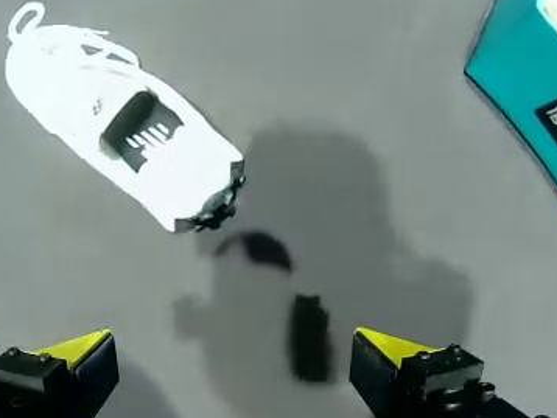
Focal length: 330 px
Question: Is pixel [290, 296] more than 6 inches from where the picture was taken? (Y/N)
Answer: Y

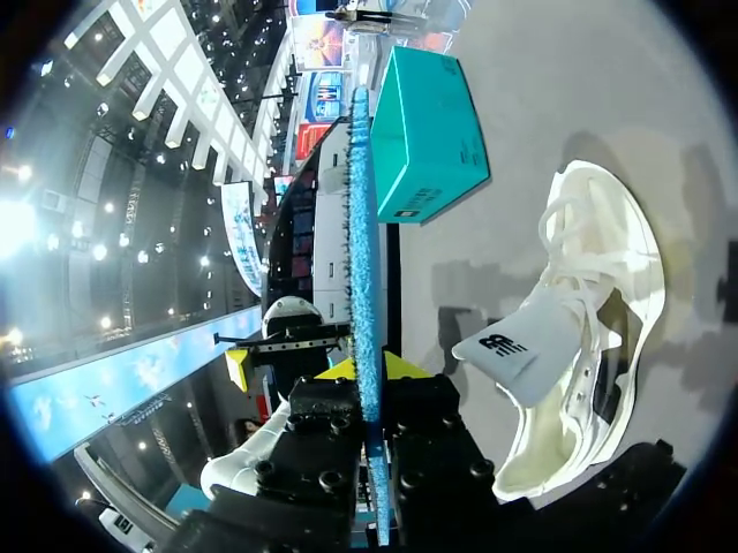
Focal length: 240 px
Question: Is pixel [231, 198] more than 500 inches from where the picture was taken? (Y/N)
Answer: N

